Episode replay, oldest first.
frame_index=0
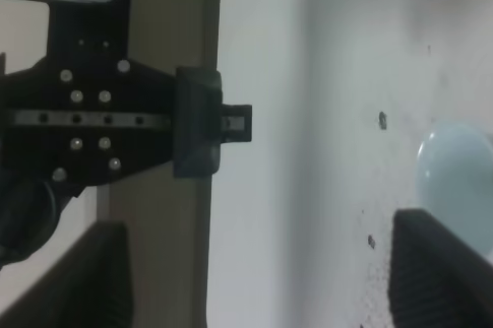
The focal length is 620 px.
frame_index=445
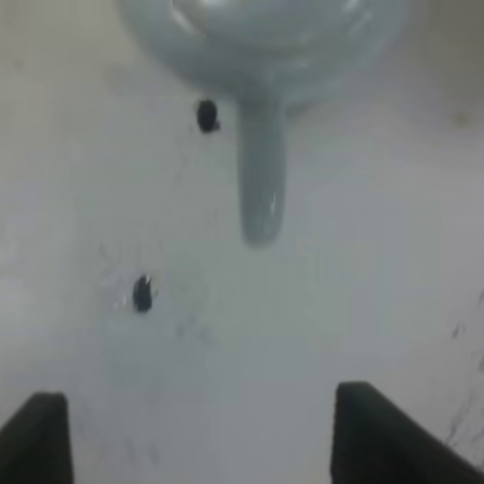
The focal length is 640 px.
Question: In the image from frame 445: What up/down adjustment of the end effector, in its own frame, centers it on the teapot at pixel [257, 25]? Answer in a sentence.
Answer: To line the gripper up with the teapot at pixel [257, 25] in its own frame, it must move 6.2cm up.

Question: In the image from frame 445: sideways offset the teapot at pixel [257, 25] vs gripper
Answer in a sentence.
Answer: To be in line with the teapot at pixel [257, 25], the fingertips should slide 2.6cm right.

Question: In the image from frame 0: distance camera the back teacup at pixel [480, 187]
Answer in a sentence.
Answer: The camera sees the back teacup at pixel [480, 187] at a depth of 25.6cm.

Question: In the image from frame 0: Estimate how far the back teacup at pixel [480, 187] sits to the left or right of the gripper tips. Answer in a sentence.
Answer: Compared with the fingertips, the back teacup at pixel [480, 187] sits off to the side by 10.0cm right.

